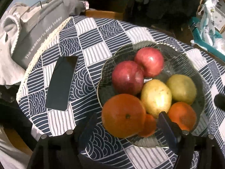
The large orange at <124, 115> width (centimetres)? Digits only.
6.4
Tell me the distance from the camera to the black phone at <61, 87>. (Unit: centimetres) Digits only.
21.1
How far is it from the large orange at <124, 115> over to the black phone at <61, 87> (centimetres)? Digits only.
19.0
